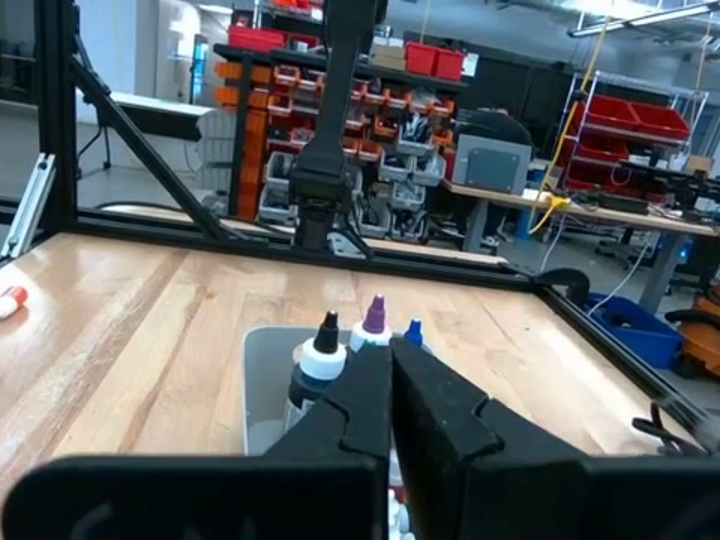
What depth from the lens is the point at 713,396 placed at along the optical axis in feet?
7.829

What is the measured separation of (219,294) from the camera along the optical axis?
0.571m

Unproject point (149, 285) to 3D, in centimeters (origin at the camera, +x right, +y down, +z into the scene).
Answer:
(-24.7, 1.8, 55.7)

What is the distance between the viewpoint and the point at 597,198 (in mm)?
2601

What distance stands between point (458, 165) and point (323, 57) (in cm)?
78.2

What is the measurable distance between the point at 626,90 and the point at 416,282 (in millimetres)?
4993

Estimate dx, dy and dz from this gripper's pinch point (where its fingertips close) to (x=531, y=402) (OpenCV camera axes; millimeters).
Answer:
(159, 109, 363)

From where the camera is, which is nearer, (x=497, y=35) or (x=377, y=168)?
(x=377, y=168)

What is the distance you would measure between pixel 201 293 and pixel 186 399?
0.207 metres

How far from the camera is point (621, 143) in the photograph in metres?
4.074

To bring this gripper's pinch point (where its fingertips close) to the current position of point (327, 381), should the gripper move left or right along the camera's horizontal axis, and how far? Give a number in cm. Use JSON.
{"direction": "left", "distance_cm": 2.6}

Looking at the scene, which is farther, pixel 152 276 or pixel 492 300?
pixel 492 300

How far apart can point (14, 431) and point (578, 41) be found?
5.440m

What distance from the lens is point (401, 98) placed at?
2.174 m

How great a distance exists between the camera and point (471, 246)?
2637mm

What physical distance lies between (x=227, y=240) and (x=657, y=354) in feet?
8.335

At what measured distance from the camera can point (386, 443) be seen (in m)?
0.062

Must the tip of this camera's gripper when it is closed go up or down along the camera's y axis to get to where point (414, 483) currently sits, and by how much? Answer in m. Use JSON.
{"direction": "down", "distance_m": 0.017}

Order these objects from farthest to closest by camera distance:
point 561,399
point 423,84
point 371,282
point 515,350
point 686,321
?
point 686,321, point 423,84, point 371,282, point 515,350, point 561,399

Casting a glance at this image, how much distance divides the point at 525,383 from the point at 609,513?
504mm

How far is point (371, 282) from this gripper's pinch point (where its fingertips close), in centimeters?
59.1

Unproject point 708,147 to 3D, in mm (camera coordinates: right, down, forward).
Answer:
(3300, -1158, 4704)

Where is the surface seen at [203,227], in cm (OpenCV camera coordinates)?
(-22.6, -6.1, 69.2)

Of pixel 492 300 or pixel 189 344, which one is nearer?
pixel 189 344

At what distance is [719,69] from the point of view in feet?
15.231

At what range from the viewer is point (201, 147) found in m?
2.614

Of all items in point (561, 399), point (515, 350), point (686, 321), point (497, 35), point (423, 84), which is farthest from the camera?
point (497, 35)
